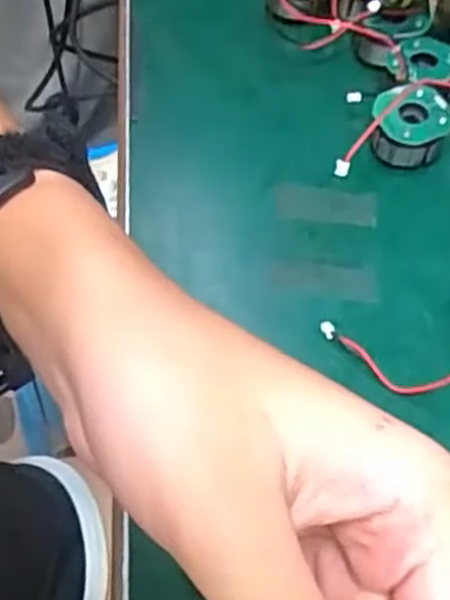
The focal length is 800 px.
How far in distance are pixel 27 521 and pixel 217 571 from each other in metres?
0.349

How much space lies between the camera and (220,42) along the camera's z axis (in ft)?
1.315

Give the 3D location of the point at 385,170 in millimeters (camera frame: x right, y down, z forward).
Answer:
(68, -55, 355)

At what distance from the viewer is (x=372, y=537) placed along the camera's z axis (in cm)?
15.4

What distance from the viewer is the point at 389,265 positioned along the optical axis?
32.2 centimetres

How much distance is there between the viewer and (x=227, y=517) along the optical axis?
134 millimetres

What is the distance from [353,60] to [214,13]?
80 millimetres

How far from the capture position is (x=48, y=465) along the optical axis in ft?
1.614

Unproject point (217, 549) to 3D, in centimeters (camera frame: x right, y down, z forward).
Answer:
(-0.1, 4.2, 13.3)

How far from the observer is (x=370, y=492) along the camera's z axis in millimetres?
150

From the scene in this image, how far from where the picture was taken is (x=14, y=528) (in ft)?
1.469

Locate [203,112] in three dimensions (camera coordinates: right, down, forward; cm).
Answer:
(-1.1, -8.8, 37.9)

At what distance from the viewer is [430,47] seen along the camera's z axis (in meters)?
0.366

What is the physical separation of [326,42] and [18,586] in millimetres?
332

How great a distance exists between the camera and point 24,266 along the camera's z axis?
19.7 cm
